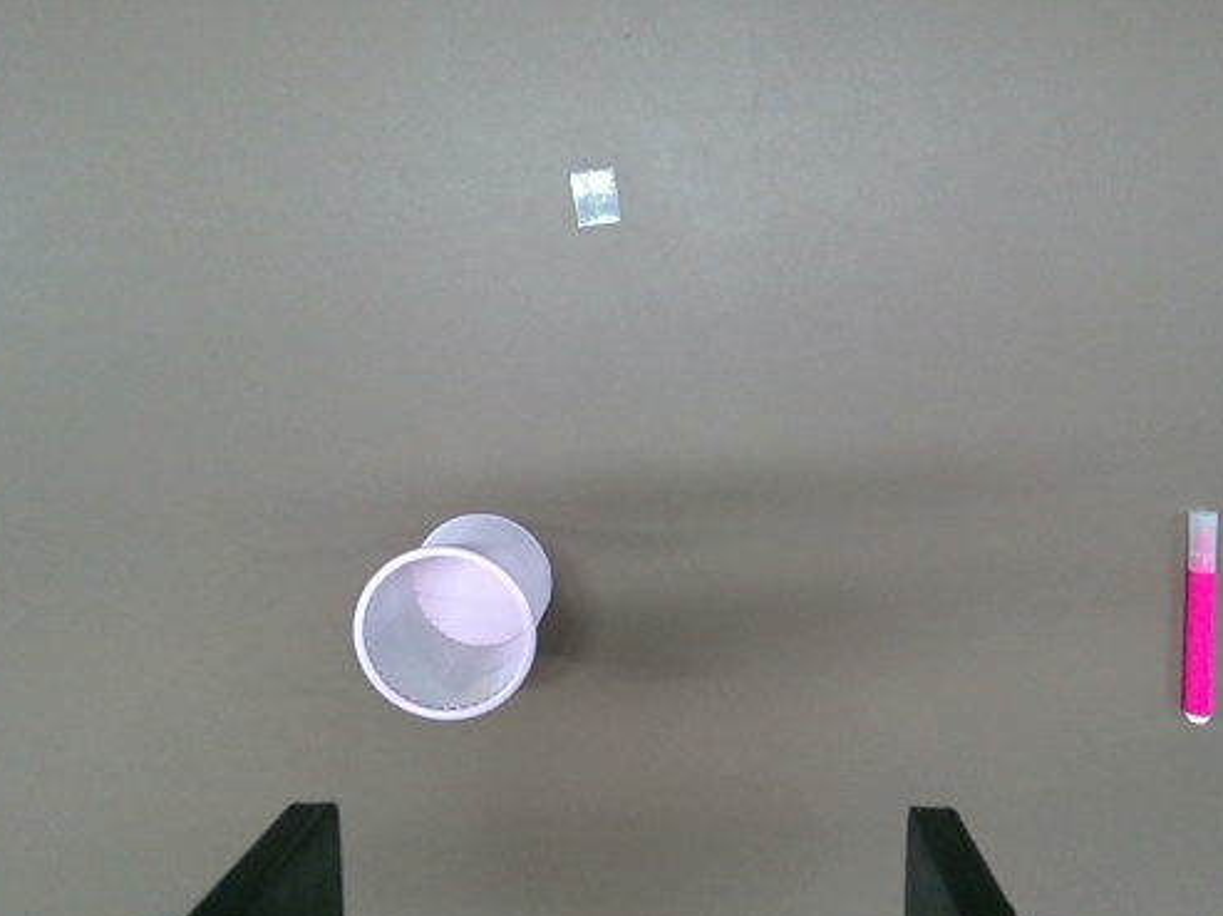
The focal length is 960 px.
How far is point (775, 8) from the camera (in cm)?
51.8
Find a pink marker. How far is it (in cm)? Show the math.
Location: (1201, 522)
Opposite edges: (1197, 723), (1201, 512)
Size in pixels = sqrt((1201 - 1197)^2 + (723 - 512)^2) = 211 px
Real size: about 13.2 cm
Depth = focal length * real size / size in pixels = 960 * 13.2 / 211 = 60.1 cm
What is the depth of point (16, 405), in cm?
55.1
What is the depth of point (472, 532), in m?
0.534
